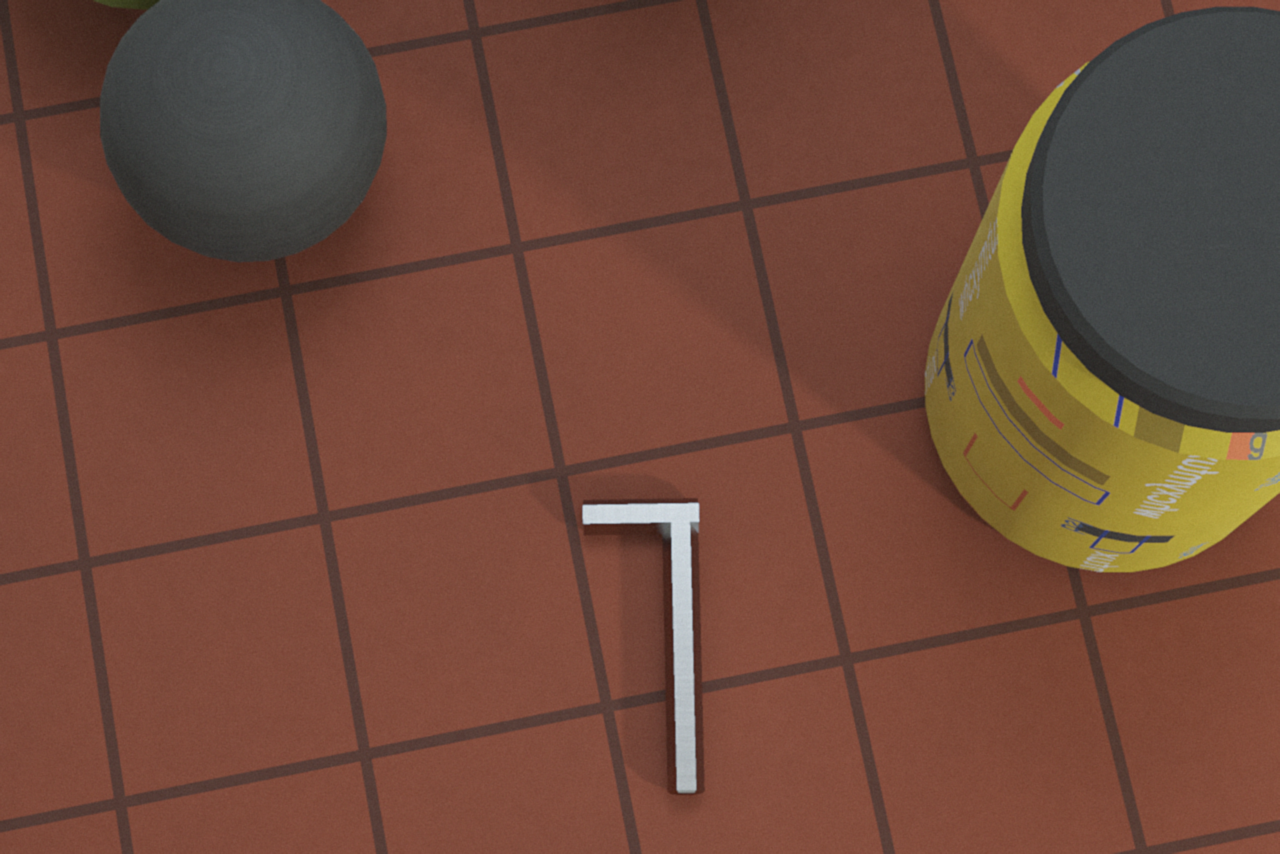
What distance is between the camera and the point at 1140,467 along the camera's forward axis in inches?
18.92

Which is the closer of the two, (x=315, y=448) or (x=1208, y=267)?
(x=1208, y=267)

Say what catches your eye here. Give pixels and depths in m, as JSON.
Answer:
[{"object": "ball", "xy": [243, 124], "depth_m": 0.541}]

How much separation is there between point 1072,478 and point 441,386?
0.163 metres

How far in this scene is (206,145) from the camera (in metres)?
0.541

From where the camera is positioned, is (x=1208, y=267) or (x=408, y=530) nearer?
(x=1208, y=267)

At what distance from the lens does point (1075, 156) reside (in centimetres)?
45.6

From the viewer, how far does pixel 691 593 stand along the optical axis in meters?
0.573

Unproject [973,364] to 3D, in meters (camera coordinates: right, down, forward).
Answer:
(0.071, -0.013, 0.517)

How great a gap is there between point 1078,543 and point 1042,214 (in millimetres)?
122

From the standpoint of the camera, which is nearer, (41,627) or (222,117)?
(222,117)

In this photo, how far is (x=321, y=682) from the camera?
57.5cm

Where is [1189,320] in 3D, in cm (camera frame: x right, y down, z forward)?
(10.1, -2.0, 44.9)

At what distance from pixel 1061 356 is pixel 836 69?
17.0 centimetres

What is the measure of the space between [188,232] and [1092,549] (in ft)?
0.717

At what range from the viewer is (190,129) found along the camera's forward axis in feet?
1.775

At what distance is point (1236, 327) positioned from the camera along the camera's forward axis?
448 millimetres

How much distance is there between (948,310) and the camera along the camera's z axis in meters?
0.551
